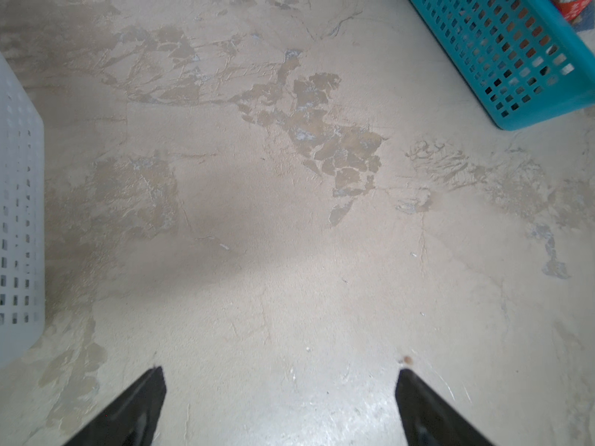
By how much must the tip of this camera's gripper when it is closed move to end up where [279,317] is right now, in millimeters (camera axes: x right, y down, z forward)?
(-10, 31, 131)

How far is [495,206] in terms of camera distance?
29.8cm

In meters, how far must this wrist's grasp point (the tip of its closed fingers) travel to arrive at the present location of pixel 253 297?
0.135

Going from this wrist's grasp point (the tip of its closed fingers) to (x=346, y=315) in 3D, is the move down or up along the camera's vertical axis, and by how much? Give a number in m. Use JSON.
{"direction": "down", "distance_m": 0.032}

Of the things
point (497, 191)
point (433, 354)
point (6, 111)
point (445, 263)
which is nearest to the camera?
point (6, 111)

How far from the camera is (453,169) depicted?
0.980ft

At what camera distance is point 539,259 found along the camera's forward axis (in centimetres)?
29.2

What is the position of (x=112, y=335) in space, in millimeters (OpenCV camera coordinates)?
(-152, 87, 197)

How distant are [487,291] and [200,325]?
0.930 ft

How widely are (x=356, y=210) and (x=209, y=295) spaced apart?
163 millimetres

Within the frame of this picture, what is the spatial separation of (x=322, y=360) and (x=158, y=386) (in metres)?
0.166

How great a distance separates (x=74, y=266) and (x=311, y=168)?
231mm

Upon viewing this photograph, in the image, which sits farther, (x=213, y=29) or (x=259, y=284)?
(x=213, y=29)

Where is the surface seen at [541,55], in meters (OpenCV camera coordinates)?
(0.228, -0.146, 0.247)

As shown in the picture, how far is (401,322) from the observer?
0.247 m

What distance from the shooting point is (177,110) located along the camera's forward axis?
0.823 ft

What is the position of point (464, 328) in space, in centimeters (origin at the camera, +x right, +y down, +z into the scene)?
(16.0, 9.5, 25.8)

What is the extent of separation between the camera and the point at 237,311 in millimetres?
220

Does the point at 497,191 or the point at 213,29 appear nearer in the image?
the point at 213,29

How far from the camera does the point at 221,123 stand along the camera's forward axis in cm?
25.7

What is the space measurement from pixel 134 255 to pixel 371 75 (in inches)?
12.60

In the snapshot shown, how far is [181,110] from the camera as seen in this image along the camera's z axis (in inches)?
9.91

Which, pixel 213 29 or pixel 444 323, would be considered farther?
pixel 213 29

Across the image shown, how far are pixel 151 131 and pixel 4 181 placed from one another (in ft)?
0.391

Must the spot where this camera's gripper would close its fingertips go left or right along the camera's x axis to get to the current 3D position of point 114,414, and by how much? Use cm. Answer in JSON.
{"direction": "left", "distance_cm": 4.2}

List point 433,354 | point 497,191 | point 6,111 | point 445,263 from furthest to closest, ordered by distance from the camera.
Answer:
point 497,191, point 445,263, point 433,354, point 6,111

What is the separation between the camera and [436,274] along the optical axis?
265 mm
